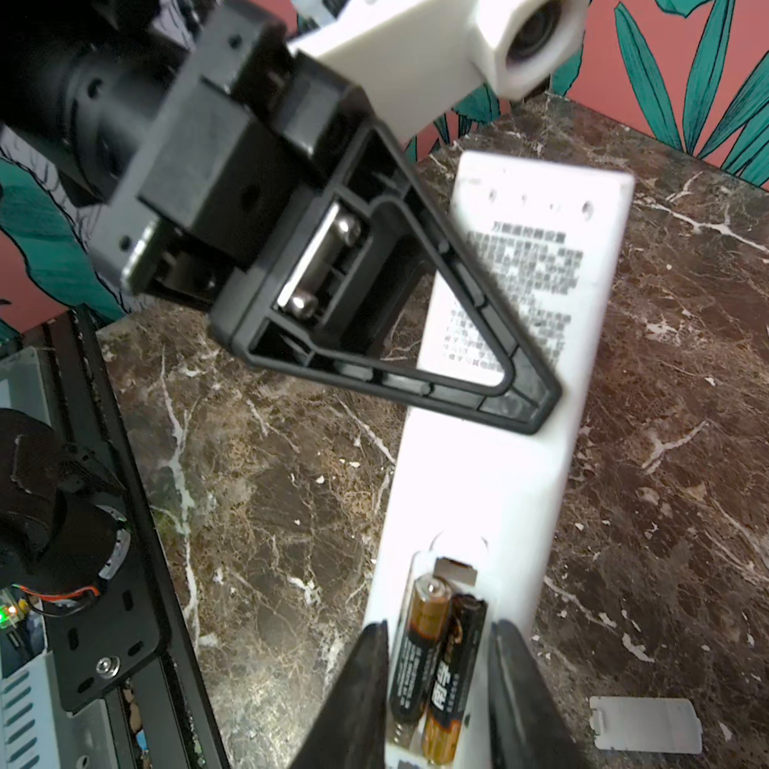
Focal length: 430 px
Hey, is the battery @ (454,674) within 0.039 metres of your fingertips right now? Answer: Yep
